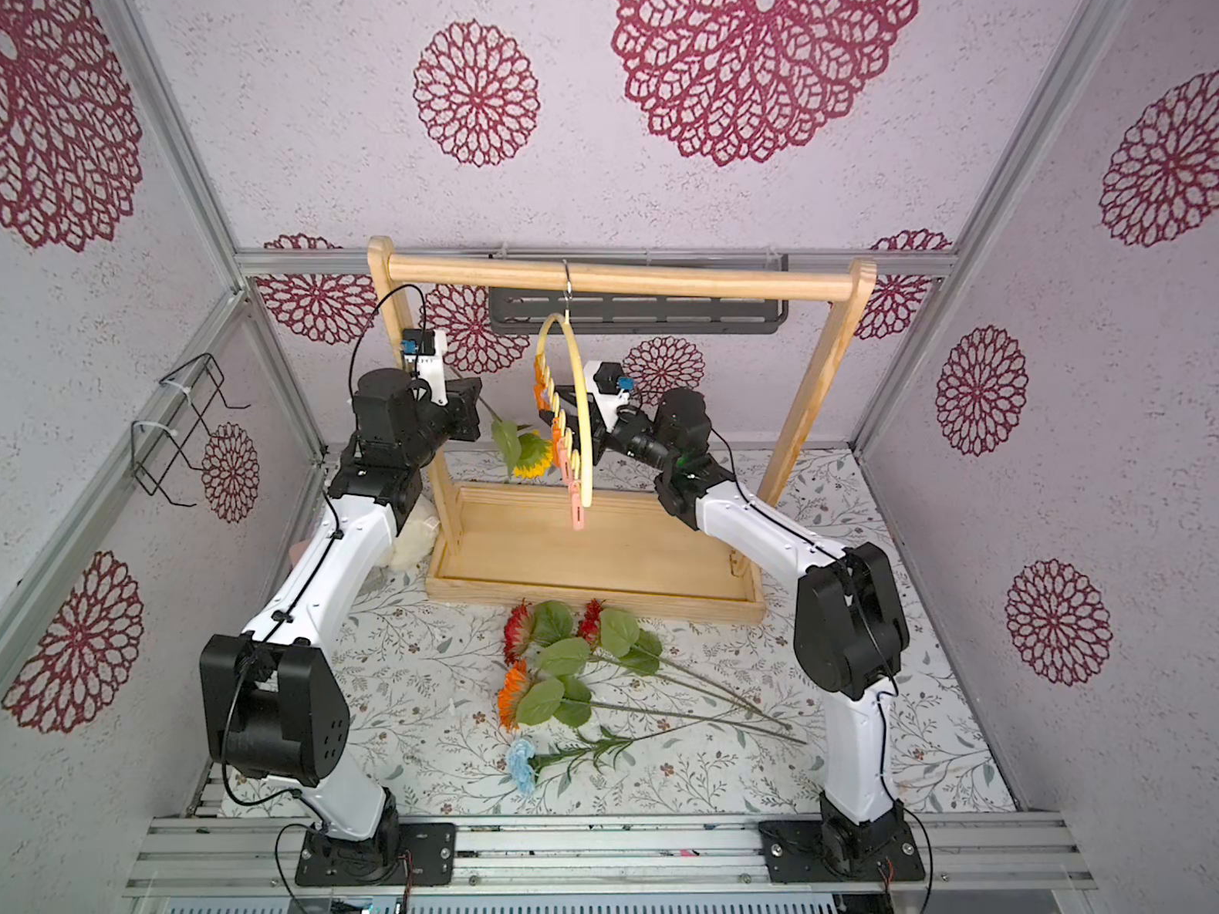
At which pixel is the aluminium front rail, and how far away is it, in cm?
(967, 851), 77.5 cm
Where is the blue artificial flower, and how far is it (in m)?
(522, 762), 0.787 m
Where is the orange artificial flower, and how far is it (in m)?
(524, 699), 0.821 m
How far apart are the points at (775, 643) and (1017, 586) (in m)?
0.36
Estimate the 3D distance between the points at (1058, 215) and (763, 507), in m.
0.62
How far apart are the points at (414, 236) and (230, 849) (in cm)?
93.4
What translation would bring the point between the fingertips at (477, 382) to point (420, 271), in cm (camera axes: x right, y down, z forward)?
-3.8, -9.0, -16.9
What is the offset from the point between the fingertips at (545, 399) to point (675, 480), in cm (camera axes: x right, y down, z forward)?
16.5, 11.6, -8.0
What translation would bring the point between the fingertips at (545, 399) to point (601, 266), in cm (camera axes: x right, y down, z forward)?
6.6, -11.2, -17.8
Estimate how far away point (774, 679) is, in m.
0.91
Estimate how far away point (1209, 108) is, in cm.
60.1
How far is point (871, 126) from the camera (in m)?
0.81
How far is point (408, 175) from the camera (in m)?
0.86
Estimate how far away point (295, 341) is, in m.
1.07
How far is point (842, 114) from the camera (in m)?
0.81
